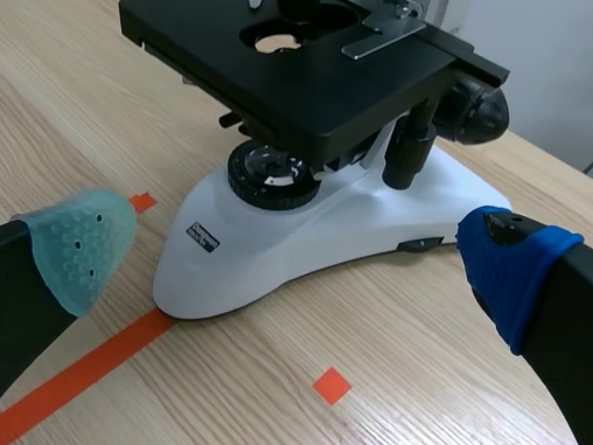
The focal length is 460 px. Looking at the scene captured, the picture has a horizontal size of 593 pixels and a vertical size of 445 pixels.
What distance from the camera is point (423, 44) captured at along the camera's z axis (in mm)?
241

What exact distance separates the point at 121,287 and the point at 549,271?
0.302 m

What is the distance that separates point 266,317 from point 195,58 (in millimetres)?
192

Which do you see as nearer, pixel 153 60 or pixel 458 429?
pixel 458 429

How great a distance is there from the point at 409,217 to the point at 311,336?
117 millimetres

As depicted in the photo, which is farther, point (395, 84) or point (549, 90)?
point (549, 90)

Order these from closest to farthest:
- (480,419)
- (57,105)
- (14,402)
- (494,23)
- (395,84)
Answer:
(395,84)
(14,402)
(480,419)
(57,105)
(494,23)

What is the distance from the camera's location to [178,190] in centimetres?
40.0

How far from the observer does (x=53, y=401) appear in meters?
0.277

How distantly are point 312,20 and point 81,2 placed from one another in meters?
0.490

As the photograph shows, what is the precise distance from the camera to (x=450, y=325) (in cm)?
34.7

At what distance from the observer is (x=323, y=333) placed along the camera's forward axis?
12.94 inches

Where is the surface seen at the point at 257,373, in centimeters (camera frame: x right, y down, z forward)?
(-2.5, 9.8, 30.3)

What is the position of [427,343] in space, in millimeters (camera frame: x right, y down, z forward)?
(97, 90, 333)

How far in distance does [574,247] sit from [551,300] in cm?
1.2

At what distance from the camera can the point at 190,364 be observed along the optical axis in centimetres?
30.0

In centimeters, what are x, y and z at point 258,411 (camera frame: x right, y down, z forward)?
(-2.3, 11.7, 28.6)

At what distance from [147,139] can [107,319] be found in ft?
0.627

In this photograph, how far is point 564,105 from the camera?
4.240 ft

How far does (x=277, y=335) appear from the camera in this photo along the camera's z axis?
0.322m

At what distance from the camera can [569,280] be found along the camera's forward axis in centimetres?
8.1

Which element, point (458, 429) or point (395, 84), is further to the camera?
point (458, 429)

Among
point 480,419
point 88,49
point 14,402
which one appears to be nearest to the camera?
point 14,402
